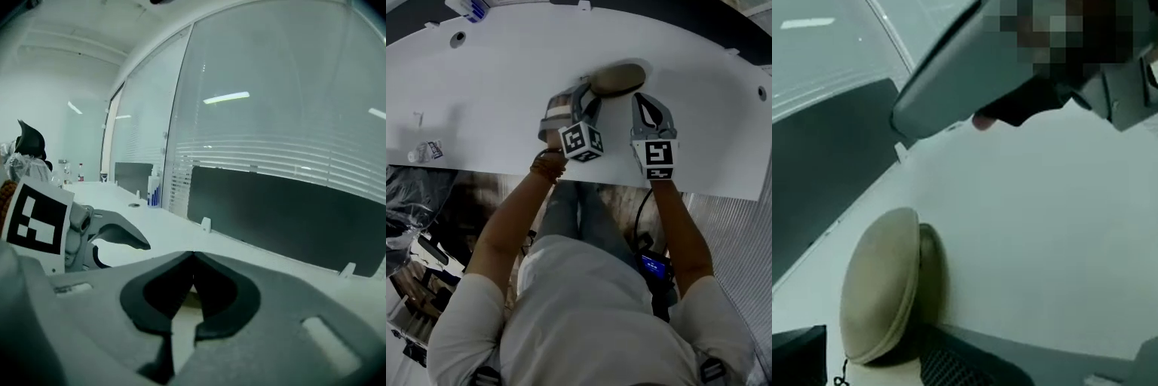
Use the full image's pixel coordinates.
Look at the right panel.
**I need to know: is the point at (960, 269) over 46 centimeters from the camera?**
no

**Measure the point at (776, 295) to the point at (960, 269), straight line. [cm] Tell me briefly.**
I get 31 centimeters.

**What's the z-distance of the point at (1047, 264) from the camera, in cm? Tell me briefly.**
Approximately 17 centimeters.

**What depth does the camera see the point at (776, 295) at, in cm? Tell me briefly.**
Approximately 20 centimeters.

